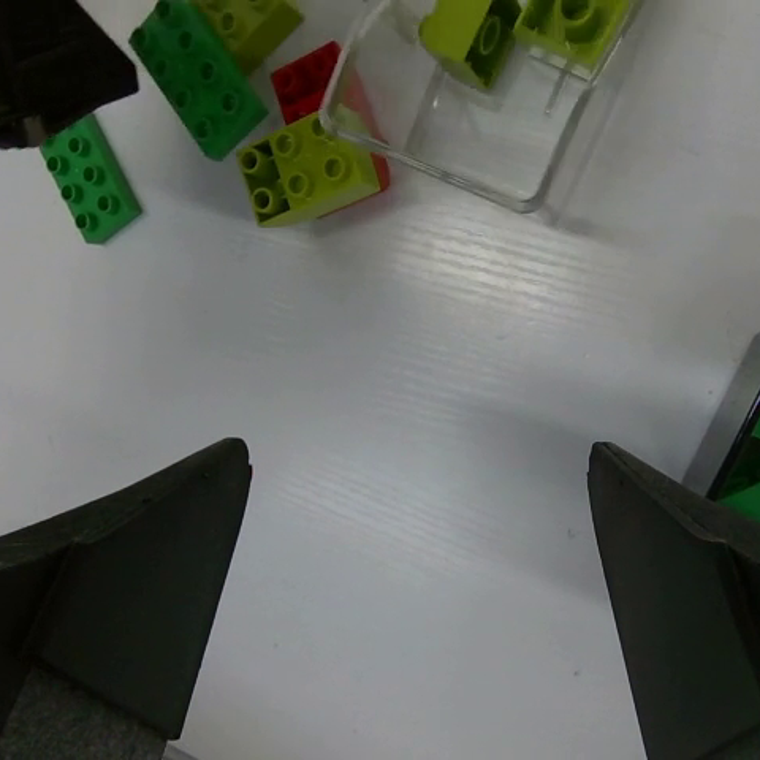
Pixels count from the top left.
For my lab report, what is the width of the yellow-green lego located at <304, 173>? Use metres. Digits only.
0.047
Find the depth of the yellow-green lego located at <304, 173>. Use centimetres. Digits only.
23.2
